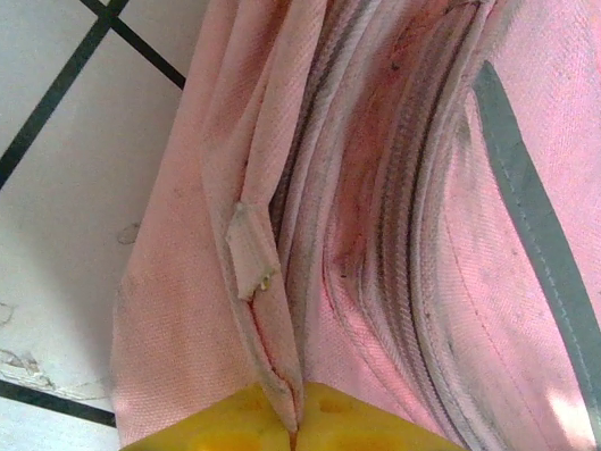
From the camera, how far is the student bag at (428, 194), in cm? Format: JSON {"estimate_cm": 10.7}
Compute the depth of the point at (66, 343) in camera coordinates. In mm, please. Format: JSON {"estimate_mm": 119}
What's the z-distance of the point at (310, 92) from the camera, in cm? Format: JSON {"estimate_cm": 10.6}
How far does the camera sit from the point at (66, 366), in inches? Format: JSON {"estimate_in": 4.7}
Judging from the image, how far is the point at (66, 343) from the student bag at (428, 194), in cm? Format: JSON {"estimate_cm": 10.3}
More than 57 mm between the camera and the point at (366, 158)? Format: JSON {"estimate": true}
